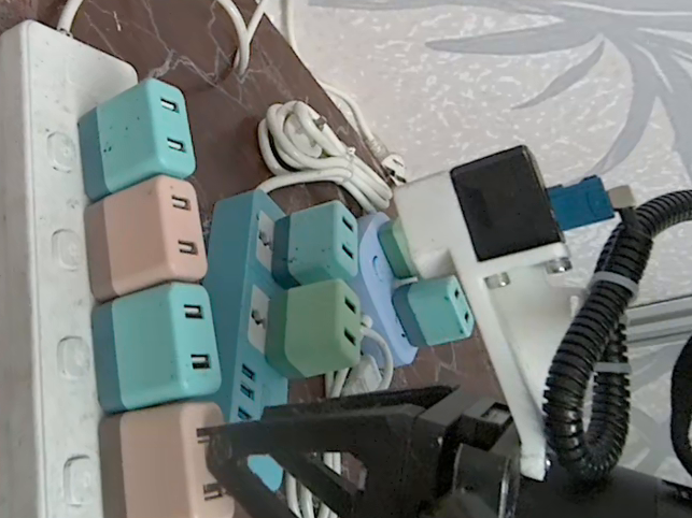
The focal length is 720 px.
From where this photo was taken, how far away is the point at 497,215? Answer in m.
0.254 m.

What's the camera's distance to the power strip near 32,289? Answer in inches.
10.7 in.

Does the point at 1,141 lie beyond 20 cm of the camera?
Yes.

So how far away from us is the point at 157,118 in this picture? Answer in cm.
29.5 cm.

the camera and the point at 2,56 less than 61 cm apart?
Yes.

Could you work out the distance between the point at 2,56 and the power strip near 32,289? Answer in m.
0.107 m.

